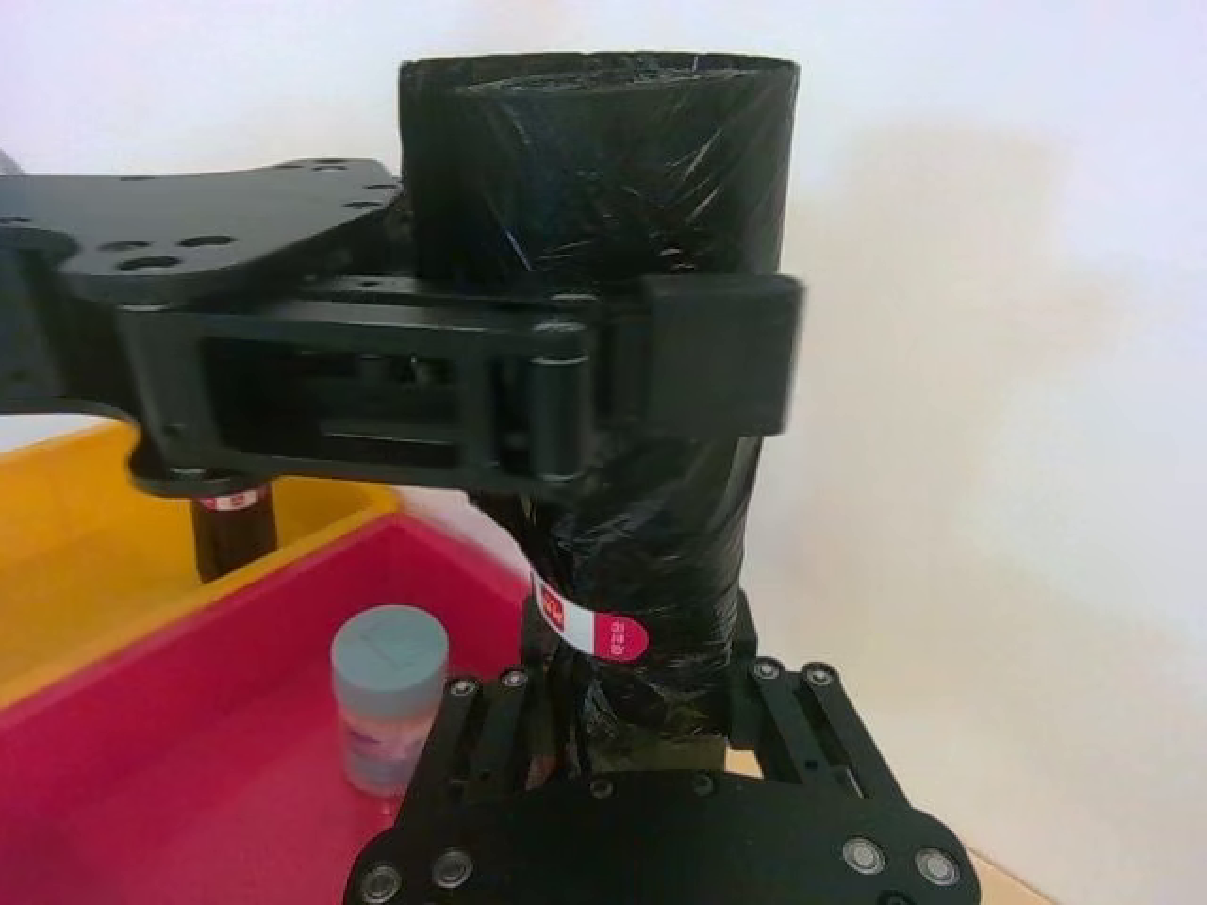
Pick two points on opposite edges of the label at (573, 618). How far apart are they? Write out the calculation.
Real span ≈ 2.3 cm
Opposite edges: (534, 598), (644, 655)
Span in the image = √((644 − 534)² + (655 − 598)²) = 124 px
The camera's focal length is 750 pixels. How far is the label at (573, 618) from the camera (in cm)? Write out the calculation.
Distance = focal length × real span ÷ span in the image = 750 × 2.3 ÷ 124 = 13.9 cm
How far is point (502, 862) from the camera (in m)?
0.100
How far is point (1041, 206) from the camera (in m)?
0.204
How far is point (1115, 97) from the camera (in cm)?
18.6
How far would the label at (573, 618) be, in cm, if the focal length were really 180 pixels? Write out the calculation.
Distance = focal length × real span ÷ span in the image = 180 × 2.3 ÷ 124 = 3.3 cm
